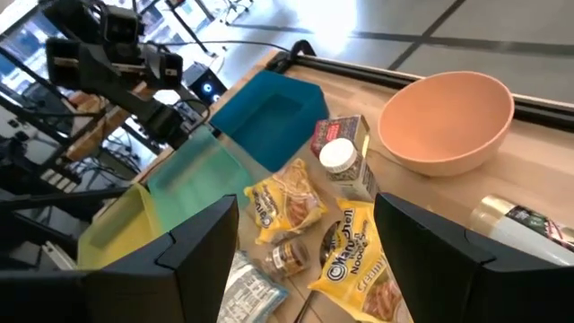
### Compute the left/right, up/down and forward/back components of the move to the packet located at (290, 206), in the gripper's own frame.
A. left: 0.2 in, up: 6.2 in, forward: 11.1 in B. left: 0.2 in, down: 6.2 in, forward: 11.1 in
B

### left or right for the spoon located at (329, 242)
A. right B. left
A

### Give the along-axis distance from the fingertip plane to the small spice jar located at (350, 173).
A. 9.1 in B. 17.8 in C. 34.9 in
A

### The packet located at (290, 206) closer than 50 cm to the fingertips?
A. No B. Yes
B

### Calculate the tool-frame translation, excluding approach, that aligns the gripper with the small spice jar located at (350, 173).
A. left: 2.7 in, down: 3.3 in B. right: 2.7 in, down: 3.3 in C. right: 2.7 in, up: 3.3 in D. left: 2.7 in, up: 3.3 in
B

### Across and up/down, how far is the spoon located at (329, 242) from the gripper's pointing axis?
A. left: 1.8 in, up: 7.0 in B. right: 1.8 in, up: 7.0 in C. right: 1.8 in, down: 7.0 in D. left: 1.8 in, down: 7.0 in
C

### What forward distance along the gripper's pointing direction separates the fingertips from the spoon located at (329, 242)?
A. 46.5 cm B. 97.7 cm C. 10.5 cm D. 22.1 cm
D

